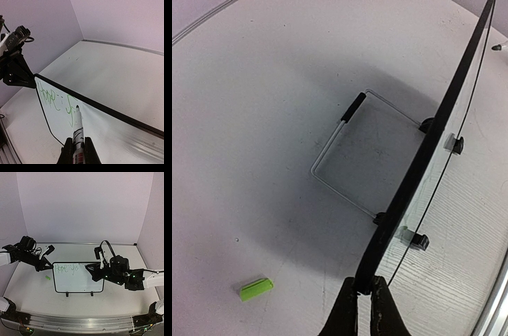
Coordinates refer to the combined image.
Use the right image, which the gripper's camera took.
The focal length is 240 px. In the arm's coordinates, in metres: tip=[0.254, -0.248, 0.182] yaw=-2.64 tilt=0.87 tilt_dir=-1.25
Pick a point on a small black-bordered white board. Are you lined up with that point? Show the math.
Small black-bordered white board: at (443, 115)
Going straight down, the gripper lands at: (336, 270)
Offset right in the picture ≈ 0.026 m
Offset up in the picture ≈ 0.066 m
Picture right, in the arm's axes = (cos(yaw), sin(yaw)) = (cos(-2.64), sin(-2.64)) = (-0.877, -0.481)
Picture up, in the arm's axes = (-sin(yaw), cos(yaw)) = (0.481, -0.877)
Move = offset right · picture right + offset up · picture up = 0.026 · (-0.877, -0.481) + 0.066 · (0.481, -0.877) = (0.009, -0.070) m
New position = tip + move = (0.254, -0.248) + (0.009, -0.070) = (0.263, -0.318) m
Length of the move = √(0.009² + (-0.070)²) = 0.071 m
Lined up (within 0.02 m)? 0.071 ≥ 0.02, so no
